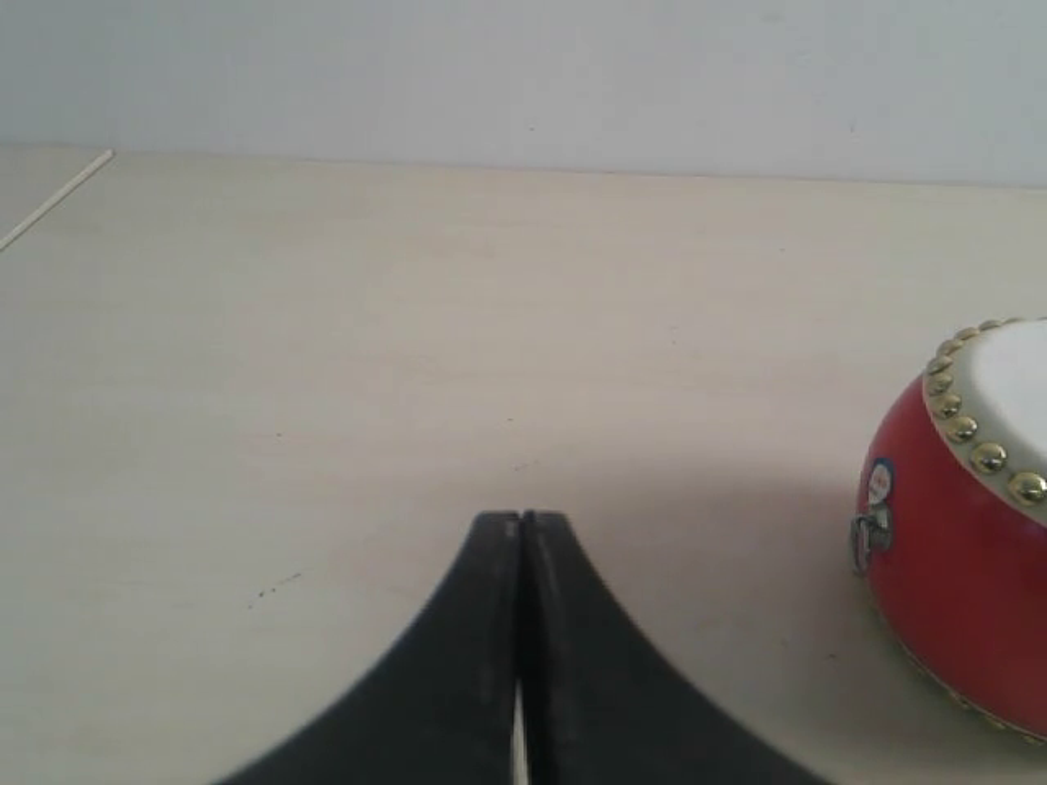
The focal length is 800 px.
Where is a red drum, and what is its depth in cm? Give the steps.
Position in the image: (951, 522)
Edges: (948, 339), (948, 690)
Size in the image = 690 - 339 = 351 px
Physical size ~ 12.1 cm
Distance = focal length * physical size / size in the image = 800 * 12.1 / 351 = 27.6 cm
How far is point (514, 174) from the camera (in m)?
0.66
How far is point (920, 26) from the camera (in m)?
0.59
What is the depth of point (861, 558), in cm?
29.0
